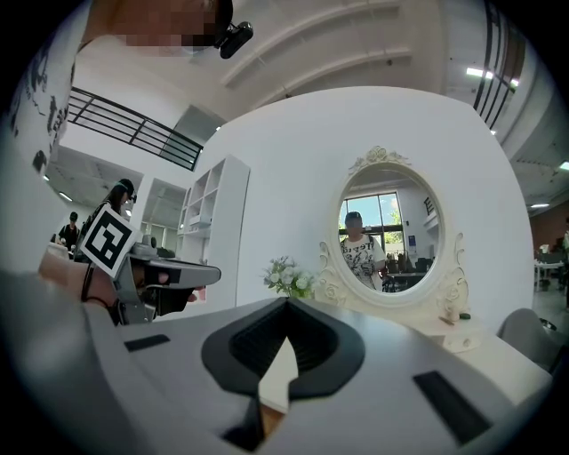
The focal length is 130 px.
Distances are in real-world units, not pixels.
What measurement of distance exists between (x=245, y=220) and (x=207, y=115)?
4.434 m

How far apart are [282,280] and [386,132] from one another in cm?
92.8

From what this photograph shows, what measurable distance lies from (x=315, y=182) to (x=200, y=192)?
1.348 meters

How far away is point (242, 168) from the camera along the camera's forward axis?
3.617ft

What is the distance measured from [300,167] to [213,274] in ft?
2.665

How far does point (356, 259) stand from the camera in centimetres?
53.2

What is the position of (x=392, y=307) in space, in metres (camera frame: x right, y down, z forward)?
(0.406, 0.299, 0.392)

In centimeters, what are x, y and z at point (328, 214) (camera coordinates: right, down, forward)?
(20.0, -7.3, 62.1)

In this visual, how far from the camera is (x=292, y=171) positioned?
0.845 metres

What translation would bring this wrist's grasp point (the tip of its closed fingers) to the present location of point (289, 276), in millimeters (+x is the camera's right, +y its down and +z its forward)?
(20, 149, 453)

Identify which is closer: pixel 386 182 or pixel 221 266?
pixel 386 182

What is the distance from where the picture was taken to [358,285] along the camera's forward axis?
1.594ft

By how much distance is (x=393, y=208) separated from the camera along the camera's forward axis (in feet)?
1.628

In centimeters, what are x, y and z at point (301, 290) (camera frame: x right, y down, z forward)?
(6.5, 25.6, 53.9)

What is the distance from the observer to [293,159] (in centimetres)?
86.5

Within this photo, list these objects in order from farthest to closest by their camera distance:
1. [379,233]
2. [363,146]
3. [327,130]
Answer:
[327,130] > [363,146] > [379,233]

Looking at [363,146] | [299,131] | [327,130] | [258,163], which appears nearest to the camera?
[363,146]

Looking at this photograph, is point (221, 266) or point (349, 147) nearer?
point (349, 147)

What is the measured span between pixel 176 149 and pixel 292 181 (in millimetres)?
3382

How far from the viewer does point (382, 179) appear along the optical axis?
533mm

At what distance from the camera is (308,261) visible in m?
0.649

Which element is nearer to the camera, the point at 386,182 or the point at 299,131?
the point at 386,182

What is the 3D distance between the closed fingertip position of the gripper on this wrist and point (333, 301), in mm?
535

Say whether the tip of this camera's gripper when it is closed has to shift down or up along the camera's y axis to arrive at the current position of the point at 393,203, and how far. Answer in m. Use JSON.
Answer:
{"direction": "up", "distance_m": 0.172}

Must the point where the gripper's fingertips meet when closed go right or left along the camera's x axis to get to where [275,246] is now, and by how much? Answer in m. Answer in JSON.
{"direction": "left", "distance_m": 0.060}

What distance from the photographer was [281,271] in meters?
0.585

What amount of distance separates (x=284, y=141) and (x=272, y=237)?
2.557 ft
